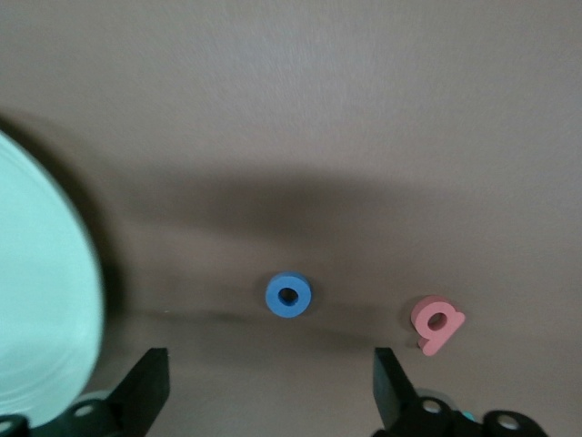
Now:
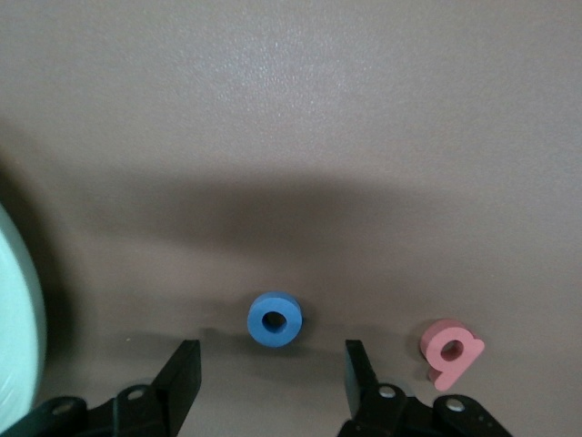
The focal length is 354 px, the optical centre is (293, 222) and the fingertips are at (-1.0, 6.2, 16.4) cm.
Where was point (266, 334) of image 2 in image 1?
[281, 307]
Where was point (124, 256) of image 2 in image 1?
[164, 241]
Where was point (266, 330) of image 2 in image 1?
[281, 303]
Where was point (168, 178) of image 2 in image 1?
[200, 177]
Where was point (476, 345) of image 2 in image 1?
[458, 317]
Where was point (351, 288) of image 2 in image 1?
[352, 268]
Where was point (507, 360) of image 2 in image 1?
[485, 331]
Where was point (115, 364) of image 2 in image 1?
[156, 331]
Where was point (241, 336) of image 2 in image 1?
[260, 307]
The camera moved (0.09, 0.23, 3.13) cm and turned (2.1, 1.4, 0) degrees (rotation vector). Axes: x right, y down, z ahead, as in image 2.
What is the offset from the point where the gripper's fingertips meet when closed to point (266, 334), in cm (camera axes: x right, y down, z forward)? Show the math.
In image 1: (281, 307)
Lens distortion: small, but the point shifts too little to triangulate reliably
Depth ≈ 16.0 cm
Right of the camera = (x − centre x) × depth / focal length = (266 − 293) × 16.0 / 354 = -1.2 cm
Down from the camera = (y − centre y) × depth / focal length = (334 − 222) × 16.0 / 354 = 5.1 cm
Offset = (right, down, depth) − fingertips = (-1.2, 5.1, 16.0) − (-1.0, 6.2, 16.4) = (-0.2, -1.1, -0.4) cm
Is that point where the fingertips would close? maybe
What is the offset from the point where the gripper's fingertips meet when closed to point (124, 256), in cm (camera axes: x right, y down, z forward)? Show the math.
In image 1: (164, 241)
Lens distortion: small
With the camera's turn undone = (164, 241) rotated by (-2.1, -1.4, 0) degrees = (154, 254)
Parallax in x = 154 − 124 = 30 px
Pixels from centre = 154 − 293 = -139 px
Depth = (focal length × move right − pixels from centre × move ahead) / parallax = (354 × 0.09 − (-139) × 3.13) / 30 = (31.86 − (-435.07)) / 30 = 466.93 / 30 = 15.6 cm
Right of the camera = (x − centre x) × depth / focal length = (124 − 293) × 15.6 / 354 = -7.4 cm
Down from the camera = (y − centre y) × depth / focal length = (256 − 222) × 15.6 / 354 = 1.5 cm
Offset = (right, down, depth) − fingertips = (-7.4, 1.5, 15.6) − (-1.0, 6.2, 16.4) = (-6.4, -4.7, -0.8) cm
Is that point where the fingertips would close? no
